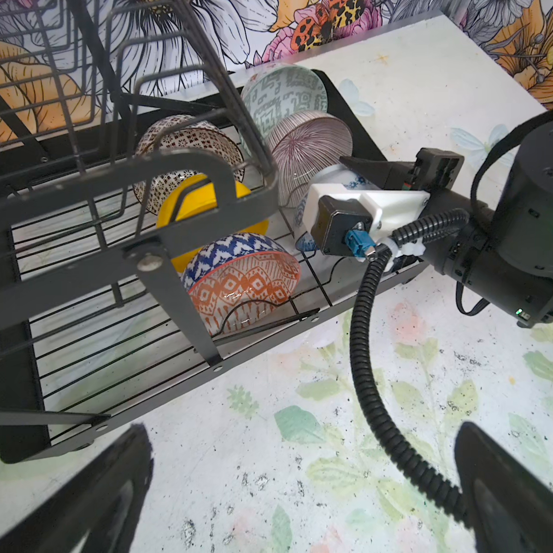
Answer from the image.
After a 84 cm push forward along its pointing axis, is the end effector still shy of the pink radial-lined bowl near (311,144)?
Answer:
no
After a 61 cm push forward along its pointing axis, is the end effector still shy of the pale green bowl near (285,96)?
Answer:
no
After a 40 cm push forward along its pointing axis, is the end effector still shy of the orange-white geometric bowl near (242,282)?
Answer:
no
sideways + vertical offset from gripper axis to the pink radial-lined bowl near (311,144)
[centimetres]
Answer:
1.4 cm to the right and 4.1 cm up to line up with the pink radial-lined bowl near (311,144).
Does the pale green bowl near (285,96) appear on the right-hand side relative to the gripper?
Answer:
no
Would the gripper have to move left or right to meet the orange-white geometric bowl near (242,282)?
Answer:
Left.
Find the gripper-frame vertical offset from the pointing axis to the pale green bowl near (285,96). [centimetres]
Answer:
The TCP, moving up or down in the tool frame to center on the pale green bowl near (285,96), needs to go 9.2 cm up.
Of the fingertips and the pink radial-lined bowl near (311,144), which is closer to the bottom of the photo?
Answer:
The fingertips are closer to the bottom edge than the pink radial-lined bowl near (311,144).
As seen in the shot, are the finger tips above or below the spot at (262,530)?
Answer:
In the shot, the finger tips are above the spot at (262,530).
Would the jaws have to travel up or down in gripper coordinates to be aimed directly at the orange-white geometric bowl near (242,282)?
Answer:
In the end effector's frame, pointing straight at the orange-white geometric bowl near (242,282) requires the gripper to move down.
